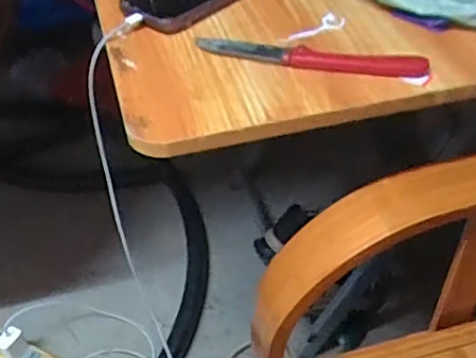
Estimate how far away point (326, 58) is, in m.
0.53
